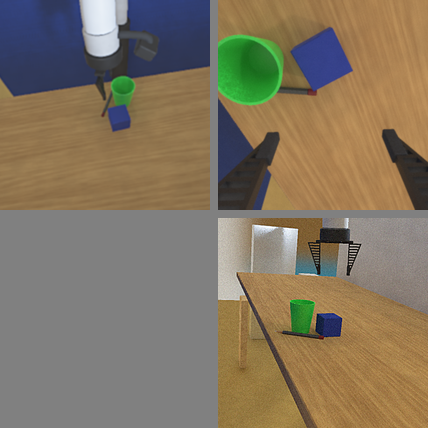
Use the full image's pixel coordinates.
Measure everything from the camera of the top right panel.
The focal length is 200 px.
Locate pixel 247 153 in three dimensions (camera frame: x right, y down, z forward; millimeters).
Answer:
(-350, 227, 931)

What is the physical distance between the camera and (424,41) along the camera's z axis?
0.280 meters

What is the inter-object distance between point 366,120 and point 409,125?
7.5cm

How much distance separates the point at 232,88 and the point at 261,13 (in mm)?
109

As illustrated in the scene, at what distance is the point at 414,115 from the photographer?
1.068 ft

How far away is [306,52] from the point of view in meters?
0.228

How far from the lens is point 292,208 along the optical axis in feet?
5.190

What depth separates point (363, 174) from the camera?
369mm

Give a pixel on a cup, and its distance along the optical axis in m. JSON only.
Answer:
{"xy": [246, 69], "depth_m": 0.267}

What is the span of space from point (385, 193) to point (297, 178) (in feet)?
0.581

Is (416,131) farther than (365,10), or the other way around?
(416,131)

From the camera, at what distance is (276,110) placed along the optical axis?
1.028 feet

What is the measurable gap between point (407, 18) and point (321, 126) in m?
0.203

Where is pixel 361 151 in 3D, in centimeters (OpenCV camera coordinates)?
(6.7, 8.2, 34.9)

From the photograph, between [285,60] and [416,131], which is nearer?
[285,60]

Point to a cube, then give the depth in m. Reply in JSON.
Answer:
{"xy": [321, 59], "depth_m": 0.231}

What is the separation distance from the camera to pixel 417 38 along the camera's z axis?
27.9cm

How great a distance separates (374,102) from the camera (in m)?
0.314
